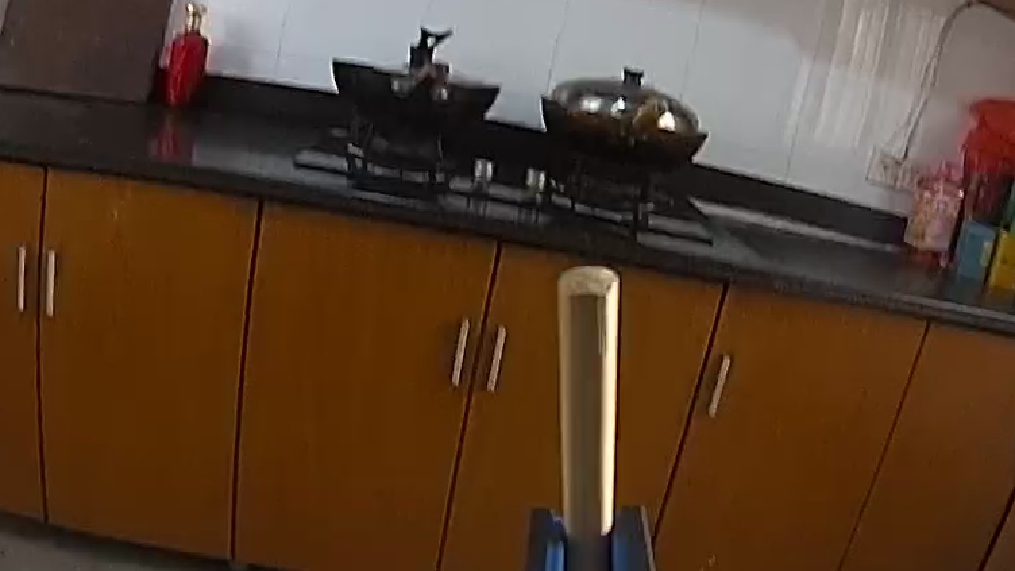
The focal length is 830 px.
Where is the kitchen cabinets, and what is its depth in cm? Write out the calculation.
Position in the image: (348, 384)
Edge pixels: (243, 382), (464, 418)
Apparent size = sqrt((464 - 243)^2 + (418 - 382)^2) = 224 px
Actual size ≈ 36.9 cm
Depth = focal length * actual size / apparent size = 830 * 36.9 / 224 = 136.7 cm
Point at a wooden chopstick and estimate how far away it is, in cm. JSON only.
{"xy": [587, 532], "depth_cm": 11.4}
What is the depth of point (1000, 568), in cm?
166.8
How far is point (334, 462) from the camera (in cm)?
132.9
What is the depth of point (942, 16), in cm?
182.7
